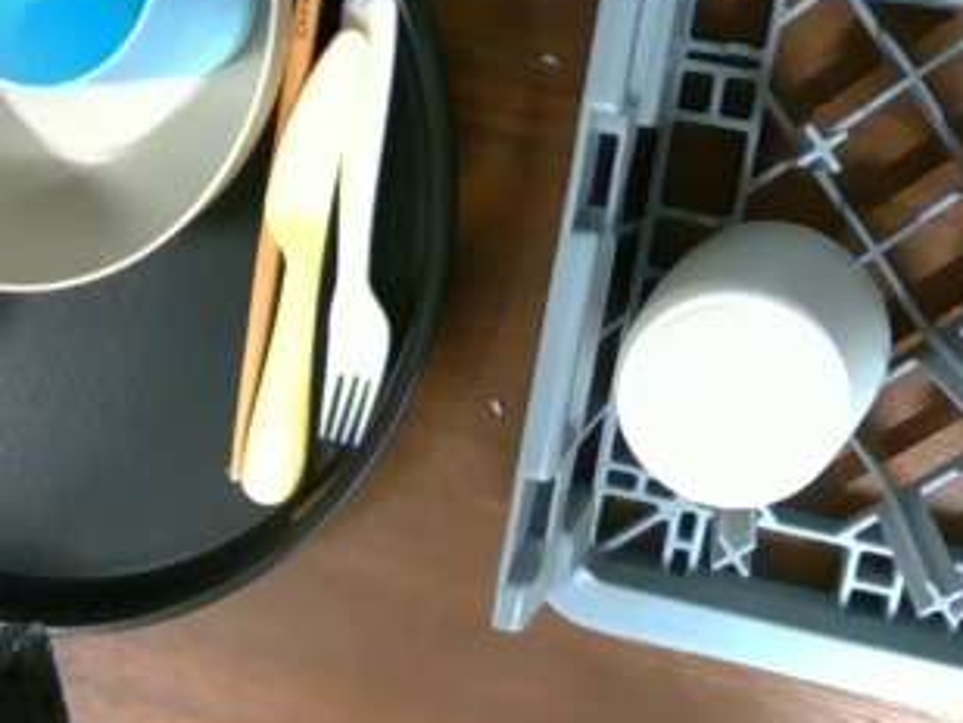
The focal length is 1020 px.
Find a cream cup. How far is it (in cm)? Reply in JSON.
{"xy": [752, 366], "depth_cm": 23.8}
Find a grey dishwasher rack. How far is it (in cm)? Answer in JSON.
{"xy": [861, 627], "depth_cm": 33.3}
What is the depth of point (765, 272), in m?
0.246
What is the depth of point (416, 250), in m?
0.351
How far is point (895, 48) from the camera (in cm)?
30.9
